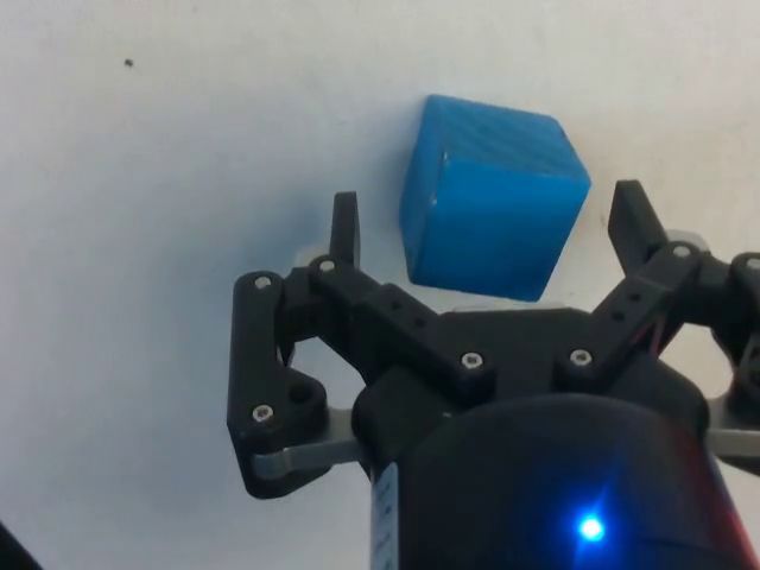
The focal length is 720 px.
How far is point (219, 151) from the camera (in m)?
0.269
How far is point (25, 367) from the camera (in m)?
0.329
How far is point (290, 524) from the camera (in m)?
0.415
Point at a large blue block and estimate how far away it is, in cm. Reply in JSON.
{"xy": [496, 189], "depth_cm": 22.8}
